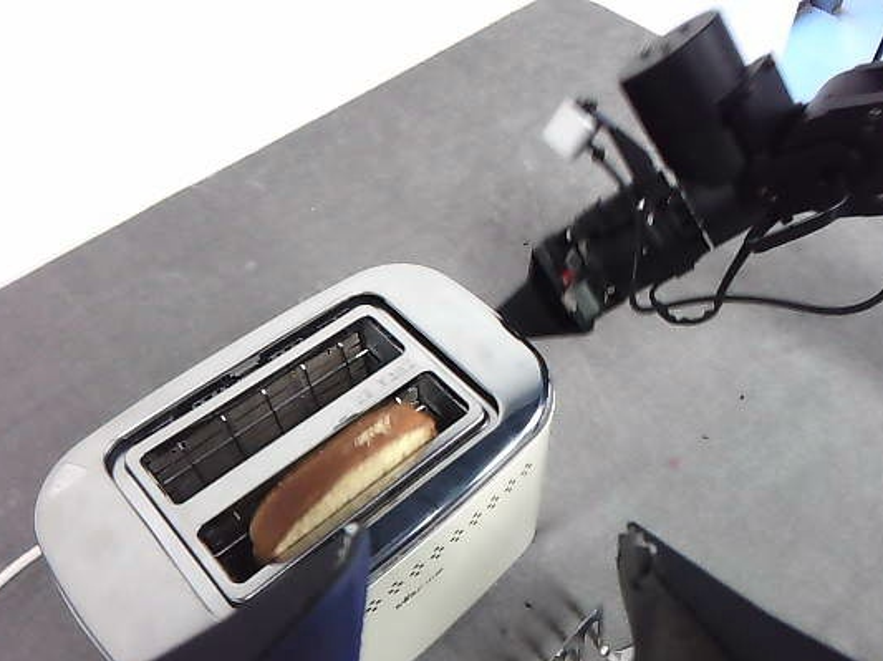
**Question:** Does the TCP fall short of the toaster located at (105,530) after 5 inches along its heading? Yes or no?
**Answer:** yes

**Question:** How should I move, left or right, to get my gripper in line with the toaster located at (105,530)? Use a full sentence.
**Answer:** Relative to the gripper, the toaster located at (105,530) is on the left.

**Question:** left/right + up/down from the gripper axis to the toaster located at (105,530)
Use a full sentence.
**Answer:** It's 7.1 inches left and 4.3 inches down in the gripper's frame.

